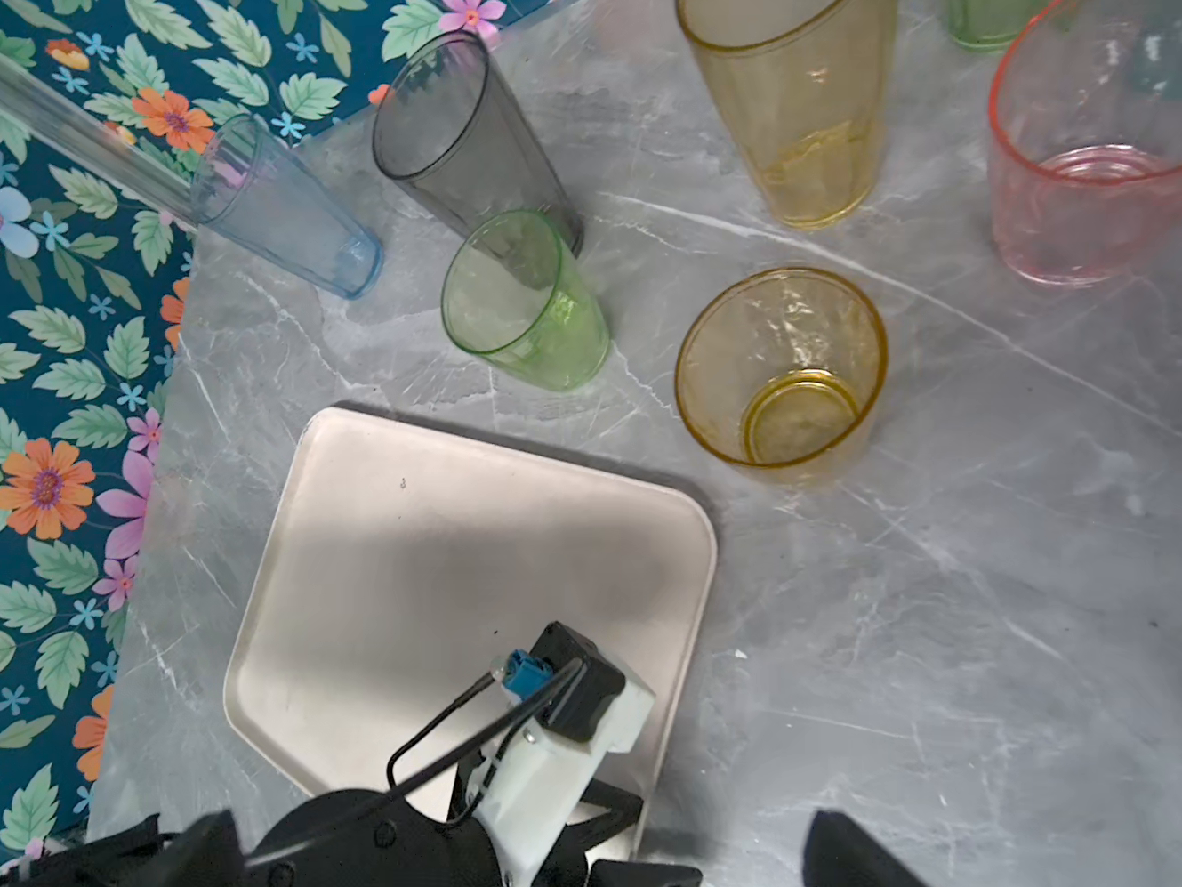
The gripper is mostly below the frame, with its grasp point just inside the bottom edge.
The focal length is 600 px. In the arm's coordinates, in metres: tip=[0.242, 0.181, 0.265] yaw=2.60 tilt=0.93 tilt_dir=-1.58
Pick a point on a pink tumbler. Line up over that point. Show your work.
Pink tumbler: pixel (1139, 153)
Going straight down, the gripper lands at: (799, 740)
Offset right in the image ≈ 0.175 m
Offset up in the image ≈ 0.238 m
Image right, in the arm's axes = (cos(yaw), sin(yaw)) = (cos(2.60), sin(2.60)) = (-0.857, 0.516)
Image up, in the arm's axes = (-sin(yaw), cos(yaw)) = (-0.516, -0.857)
Move = offset right · image right + offset up · image up = 0.175 · (-0.857, 0.516) + 0.238 · (-0.516, -0.857) = (-0.273, -0.114) m
Goal = tip + move = (0.242, 0.181) + (-0.273, -0.114) = (-0.031, 0.067) m
Length of the move = √((-0.273)² + (-0.114)²) = 0.296 m
Lined up to begin with (within 0.02 m)? 0.296 ≥ 0.02, so no
